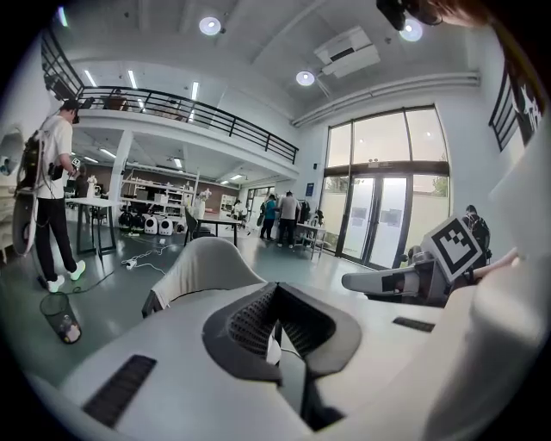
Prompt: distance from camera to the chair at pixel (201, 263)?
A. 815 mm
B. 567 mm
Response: B

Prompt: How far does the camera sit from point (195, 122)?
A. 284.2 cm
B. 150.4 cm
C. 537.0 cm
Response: A

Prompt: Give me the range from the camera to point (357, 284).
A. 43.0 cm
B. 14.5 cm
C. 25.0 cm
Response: B

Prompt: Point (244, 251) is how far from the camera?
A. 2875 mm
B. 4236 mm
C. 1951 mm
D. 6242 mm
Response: A

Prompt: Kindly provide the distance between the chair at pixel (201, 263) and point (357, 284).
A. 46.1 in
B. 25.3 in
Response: B

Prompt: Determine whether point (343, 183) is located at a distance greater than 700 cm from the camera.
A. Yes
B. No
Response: B

